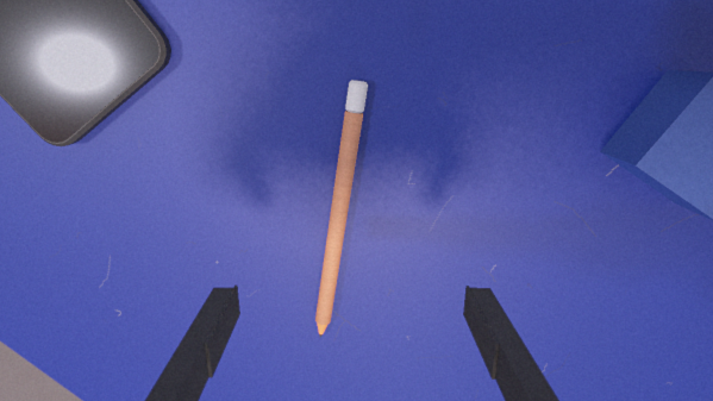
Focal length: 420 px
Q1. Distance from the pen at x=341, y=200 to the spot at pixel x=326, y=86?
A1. Somewhere around 4.8 cm.

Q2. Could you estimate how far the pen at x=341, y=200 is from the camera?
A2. Maybe 18.1 cm.

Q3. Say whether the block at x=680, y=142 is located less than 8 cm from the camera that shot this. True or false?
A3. false

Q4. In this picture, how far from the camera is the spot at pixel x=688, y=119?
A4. Roughly 15.5 cm.

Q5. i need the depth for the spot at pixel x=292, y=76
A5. Somewhere near 17.1 cm.

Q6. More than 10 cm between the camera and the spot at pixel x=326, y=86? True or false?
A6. true

